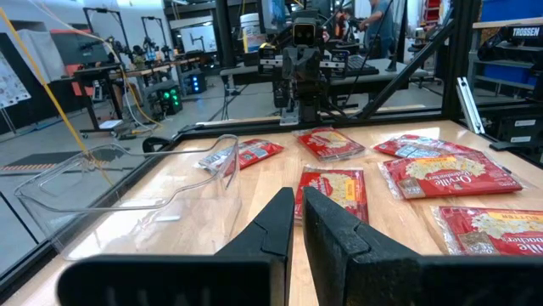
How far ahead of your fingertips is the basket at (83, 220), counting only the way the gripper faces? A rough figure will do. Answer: 22 cm.
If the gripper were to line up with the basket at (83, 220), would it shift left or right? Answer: Left.
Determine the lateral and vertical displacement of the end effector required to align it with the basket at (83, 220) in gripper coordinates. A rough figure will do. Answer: 27 cm left; 15 cm down.
